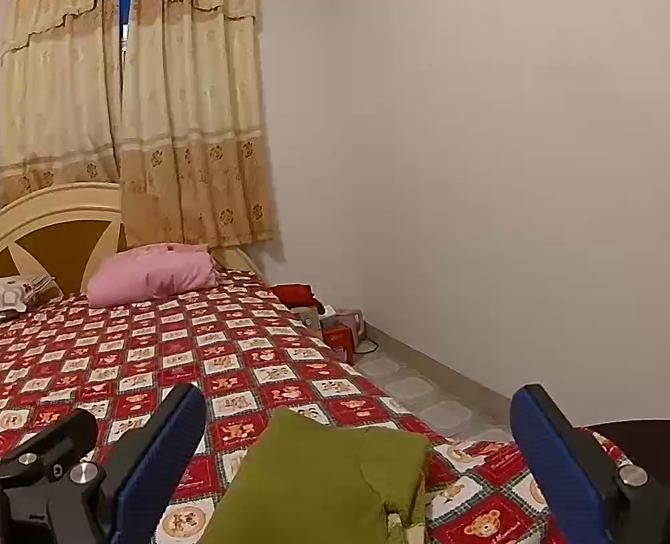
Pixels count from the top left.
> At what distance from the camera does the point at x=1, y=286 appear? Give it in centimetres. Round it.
Approx. 138 centimetres.
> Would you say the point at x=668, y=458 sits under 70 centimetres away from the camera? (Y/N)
Y.
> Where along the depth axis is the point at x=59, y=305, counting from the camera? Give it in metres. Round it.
Approx. 1.54 metres.
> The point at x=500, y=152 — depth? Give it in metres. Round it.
Approx. 1.25 metres.
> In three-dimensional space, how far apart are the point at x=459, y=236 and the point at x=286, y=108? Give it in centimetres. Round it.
Approx. 125 centimetres.
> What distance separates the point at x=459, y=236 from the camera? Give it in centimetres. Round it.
Approx. 154 centimetres.
